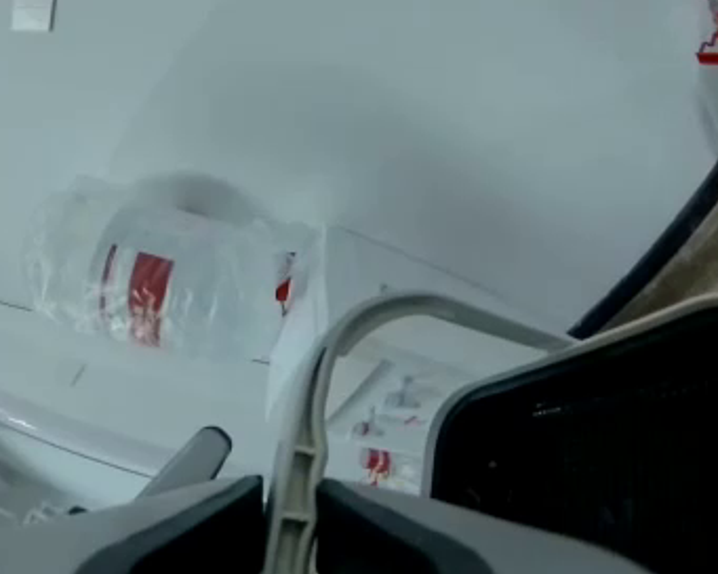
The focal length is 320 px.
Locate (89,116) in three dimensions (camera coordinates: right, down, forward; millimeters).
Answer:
(-445, -314, 406)

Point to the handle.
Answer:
(316, 383)

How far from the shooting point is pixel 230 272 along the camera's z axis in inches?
17.20

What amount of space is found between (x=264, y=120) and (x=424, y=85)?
0.25 metres

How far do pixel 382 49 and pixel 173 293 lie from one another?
0.46 metres

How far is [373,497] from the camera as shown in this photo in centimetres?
8.1

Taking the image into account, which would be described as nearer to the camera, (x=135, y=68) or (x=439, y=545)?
(x=439, y=545)

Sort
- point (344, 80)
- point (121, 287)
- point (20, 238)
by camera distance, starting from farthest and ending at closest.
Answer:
point (20, 238) > point (344, 80) > point (121, 287)

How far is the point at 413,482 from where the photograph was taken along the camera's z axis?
72.3 cm

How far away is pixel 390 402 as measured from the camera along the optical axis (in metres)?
0.52

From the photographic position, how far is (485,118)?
0.49 metres

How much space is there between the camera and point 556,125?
1.612ft

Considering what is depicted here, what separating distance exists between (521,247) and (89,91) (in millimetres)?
853

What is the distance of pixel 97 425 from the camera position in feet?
2.23

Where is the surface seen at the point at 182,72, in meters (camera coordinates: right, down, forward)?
(-0.255, -0.339, 0.401)

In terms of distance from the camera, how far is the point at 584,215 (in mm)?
605

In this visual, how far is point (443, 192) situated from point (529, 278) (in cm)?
31.2

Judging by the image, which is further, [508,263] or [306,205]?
[508,263]
